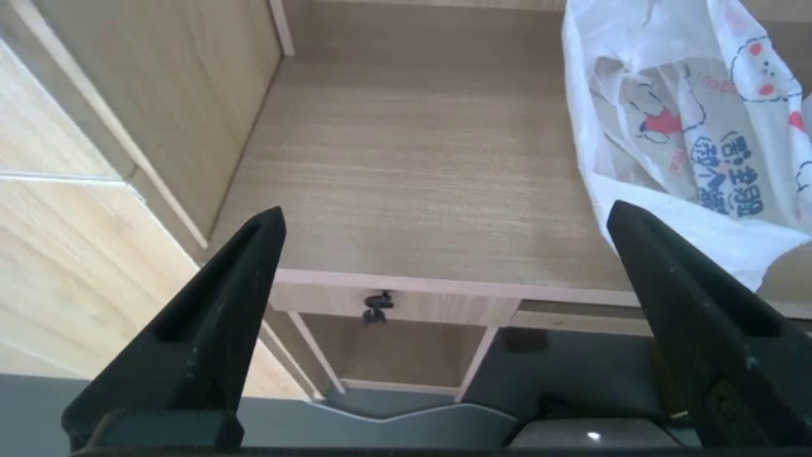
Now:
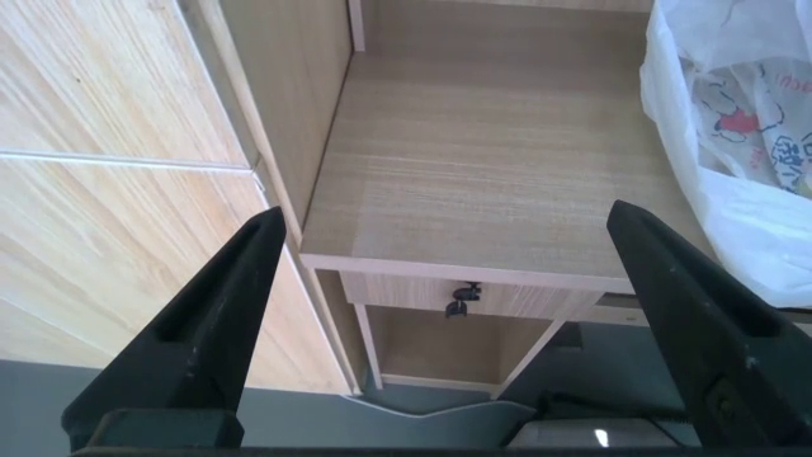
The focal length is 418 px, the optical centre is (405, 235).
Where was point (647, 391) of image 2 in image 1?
[611, 392]
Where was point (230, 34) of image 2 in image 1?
[62, 46]
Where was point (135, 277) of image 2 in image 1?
[53, 288]
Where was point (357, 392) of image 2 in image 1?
[318, 397]
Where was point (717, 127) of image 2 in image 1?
[642, 128]
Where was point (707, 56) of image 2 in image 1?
[634, 56]
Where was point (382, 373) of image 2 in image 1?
[341, 378]
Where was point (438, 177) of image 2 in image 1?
[352, 183]
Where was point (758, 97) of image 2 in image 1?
[681, 97]
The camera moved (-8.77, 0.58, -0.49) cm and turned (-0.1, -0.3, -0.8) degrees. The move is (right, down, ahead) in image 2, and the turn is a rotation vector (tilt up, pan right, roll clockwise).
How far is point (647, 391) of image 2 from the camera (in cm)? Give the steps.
In image 1: (611, 392)
Lens distortion: small
With the camera's turn undone = (611, 392) rotated by (0.1, 0.3, 0.8) degrees = (611, 394)
Parallax in x = 611 - 647 = -36 px
Pixels from centre = 611 - 405 = 206 px
Depth = (focal length · move right - pixels from centre · move ahead) / parallax = (418 · (-8.77) - 206 · (-0.49)) / (-36) = (-3665.86 - (-100.94)) / (-36) = -3564.92 / (-36) = 99.0 cm
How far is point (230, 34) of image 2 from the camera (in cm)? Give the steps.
In image 1: (62, 46)
Lens distortion: small
With the camera's turn undone = (62, 46) rotated by (0.1, 0.3, 0.8) degrees = (68, 41)
Parallax in x = 68 - 230 = -162 px
Pixels from centre = 68 - 405 = -337 px
Depth = (focal length · move right - pixels from centre · move ahead) / parallax = (418 · (-8.77) - (-337) · (-0.49)) / (-162) = (-3665.86 - 165.13) / (-162) = -3830.99 / (-162) = 23.6 cm
